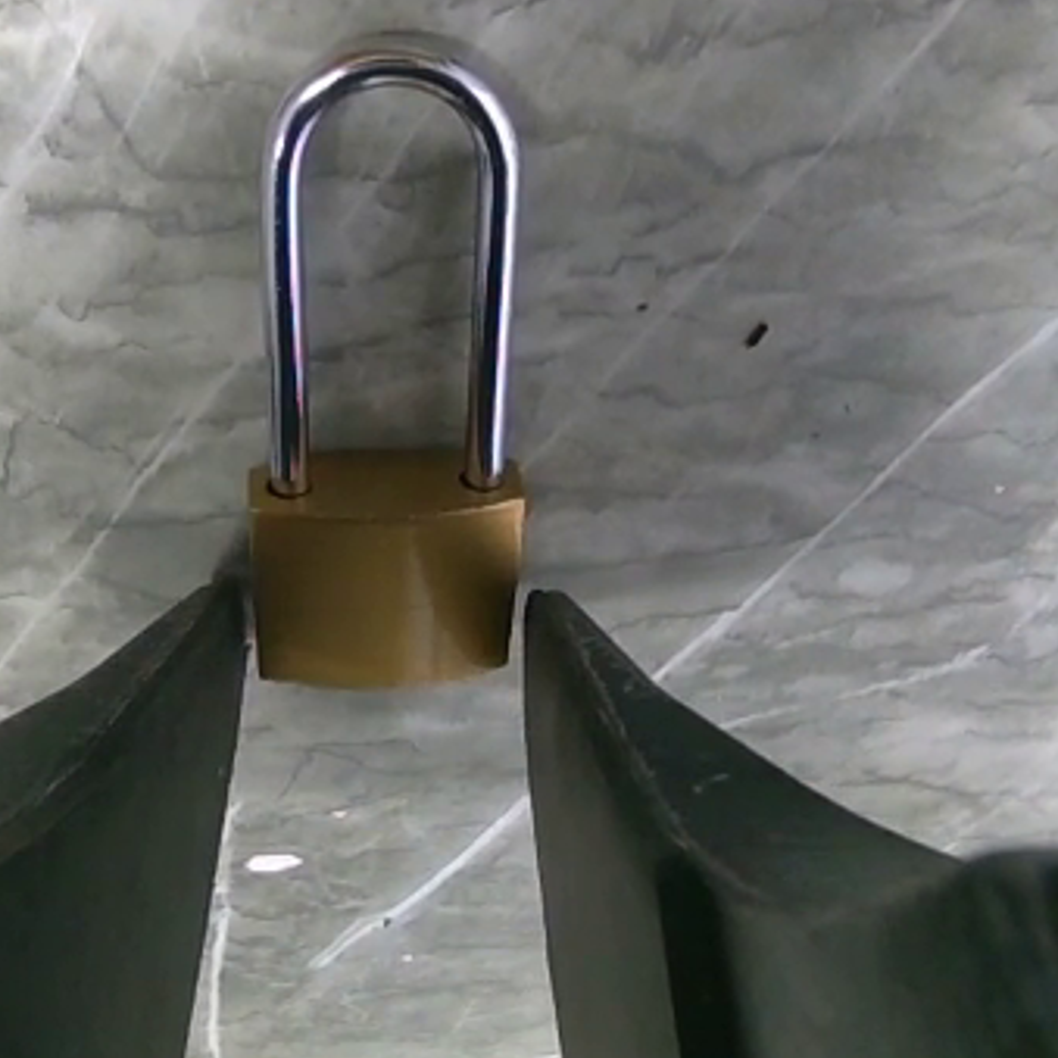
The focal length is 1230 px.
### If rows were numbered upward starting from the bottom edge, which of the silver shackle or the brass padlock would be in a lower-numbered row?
The brass padlock

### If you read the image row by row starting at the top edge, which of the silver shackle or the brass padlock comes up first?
The silver shackle

